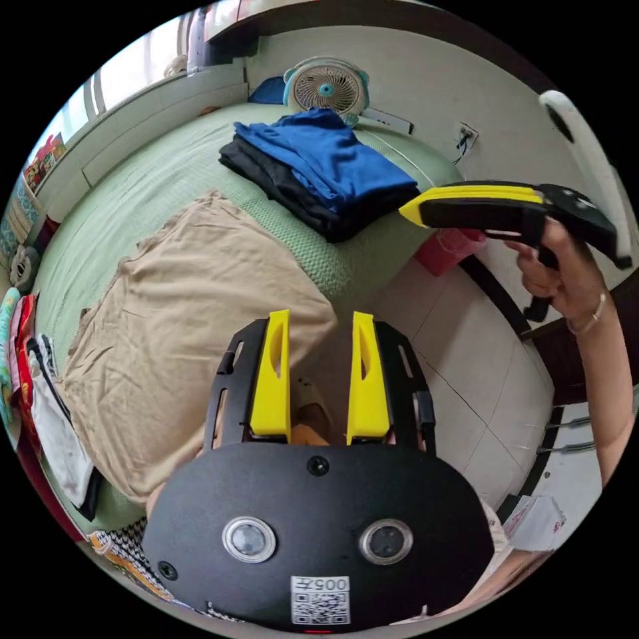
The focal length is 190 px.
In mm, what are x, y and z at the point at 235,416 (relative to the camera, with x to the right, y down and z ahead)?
(-34, 36, 64)

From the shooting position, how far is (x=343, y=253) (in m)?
0.291

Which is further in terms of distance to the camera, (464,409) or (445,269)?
(445,269)

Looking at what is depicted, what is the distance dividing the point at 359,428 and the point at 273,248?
0.275 metres

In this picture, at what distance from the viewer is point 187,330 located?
22.5 centimetres

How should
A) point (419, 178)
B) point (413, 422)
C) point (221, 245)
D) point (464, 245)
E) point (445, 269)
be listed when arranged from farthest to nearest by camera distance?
point (445, 269) → point (464, 245) → point (419, 178) → point (221, 245) → point (413, 422)

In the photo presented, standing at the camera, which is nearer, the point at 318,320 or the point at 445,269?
the point at 318,320

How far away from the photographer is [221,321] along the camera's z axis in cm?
23.7

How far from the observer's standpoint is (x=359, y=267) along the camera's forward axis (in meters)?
0.305

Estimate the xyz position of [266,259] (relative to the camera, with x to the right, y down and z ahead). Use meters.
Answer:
(-0.084, -0.096, 0.265)

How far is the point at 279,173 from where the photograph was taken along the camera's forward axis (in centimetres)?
23.6

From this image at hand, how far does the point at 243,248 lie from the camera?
267mm

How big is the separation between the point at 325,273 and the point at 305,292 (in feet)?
0.146

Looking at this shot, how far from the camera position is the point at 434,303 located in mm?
889

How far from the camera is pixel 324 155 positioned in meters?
0.241

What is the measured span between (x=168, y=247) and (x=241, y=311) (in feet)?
0.714

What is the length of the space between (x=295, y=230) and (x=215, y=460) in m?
0.312

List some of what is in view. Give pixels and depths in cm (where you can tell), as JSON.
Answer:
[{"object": "light brown t-shirt", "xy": [193, 319], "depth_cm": 23.1}, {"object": "green bed", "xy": [166, 180]}]
